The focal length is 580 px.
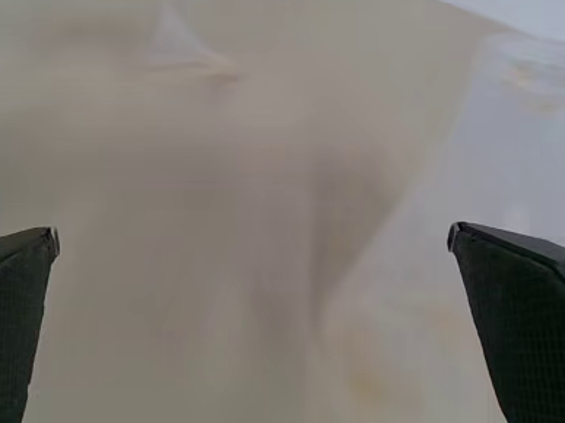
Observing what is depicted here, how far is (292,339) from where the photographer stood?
0.772ft

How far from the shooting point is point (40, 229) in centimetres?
9.8

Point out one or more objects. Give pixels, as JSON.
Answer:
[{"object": "funnel", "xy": [177, 43]}]

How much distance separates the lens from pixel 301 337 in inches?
9.31

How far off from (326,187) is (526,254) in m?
0.251

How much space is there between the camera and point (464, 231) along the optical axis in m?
0.103

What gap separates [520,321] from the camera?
8.3cm

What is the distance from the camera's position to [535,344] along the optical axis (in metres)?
0.079

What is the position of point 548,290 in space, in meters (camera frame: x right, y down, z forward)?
(0.034, 0.010, 0.076)

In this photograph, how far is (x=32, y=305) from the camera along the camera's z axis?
8.9 cm

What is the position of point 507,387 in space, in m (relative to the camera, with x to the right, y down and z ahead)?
(0.033, 0.026, 0.087)

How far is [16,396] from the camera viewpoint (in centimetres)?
8.0
